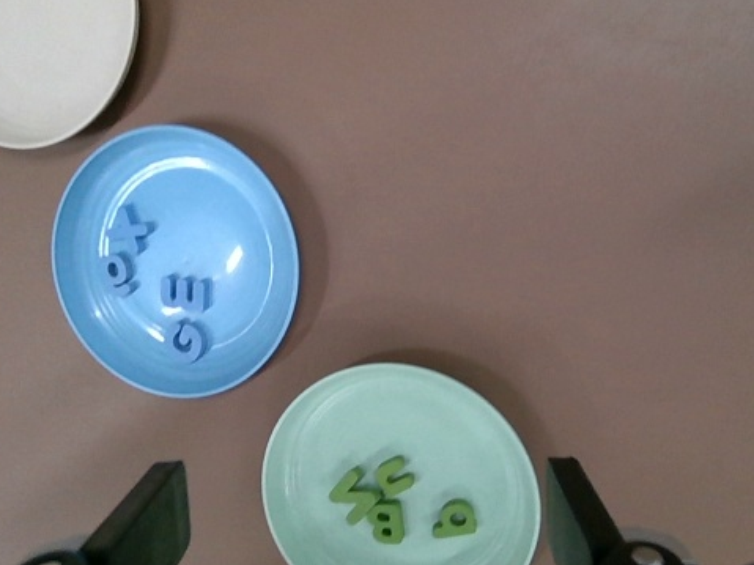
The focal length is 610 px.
* **end effector tip to the green plate at <312, 450> distance:** 12 inches
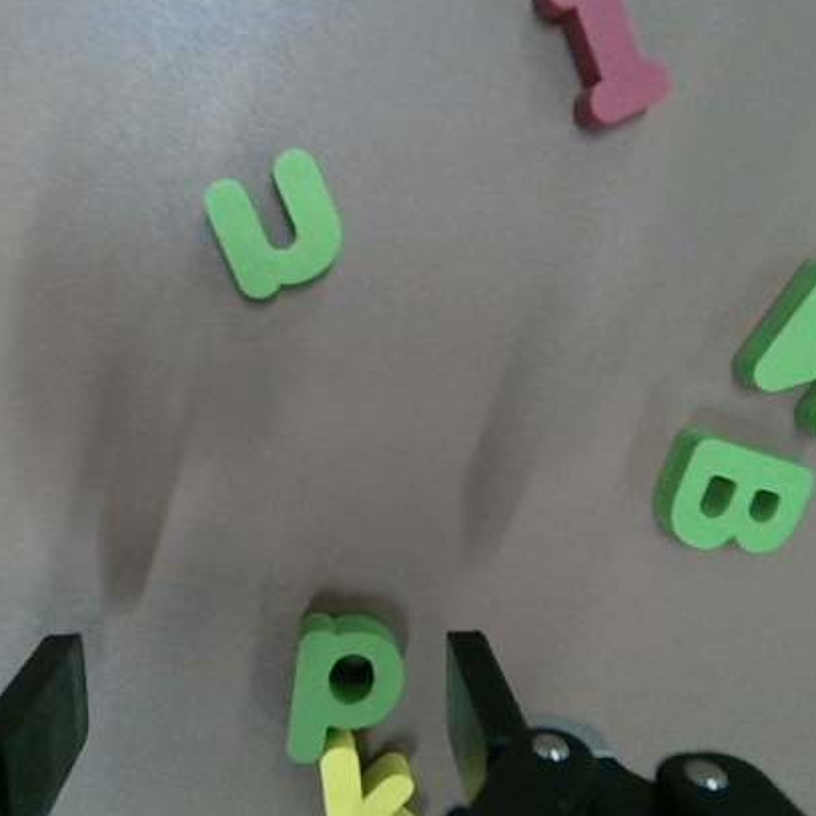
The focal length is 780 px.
* **end effector tip to the red letter at <602, 37> distance:** 6 inches
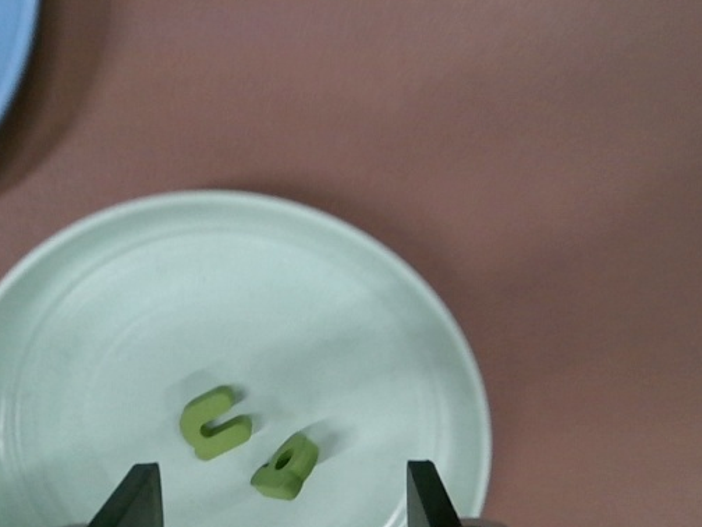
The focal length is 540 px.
* **end effector tip to the pale green plate at <52, 364> distance:** 4 inches
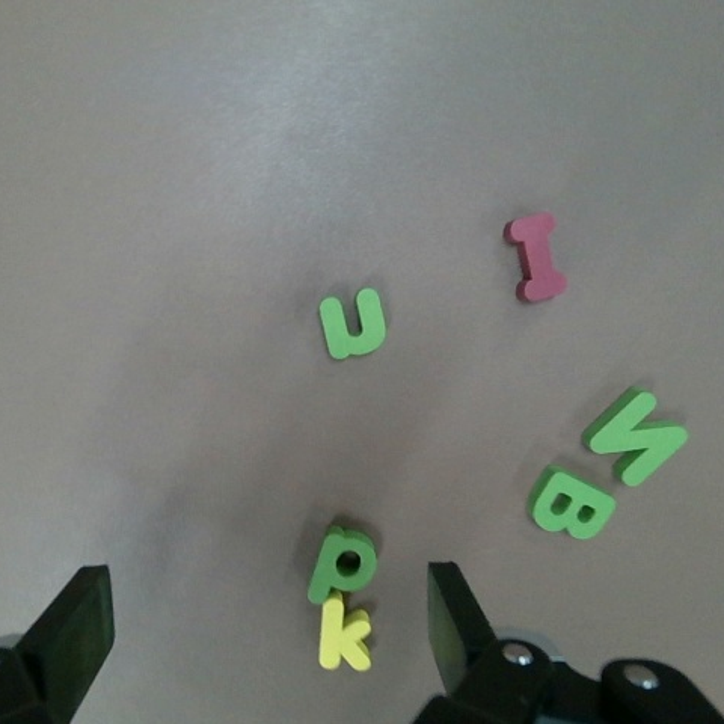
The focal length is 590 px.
* **end effector tip to the red letter distance:** 6 inches
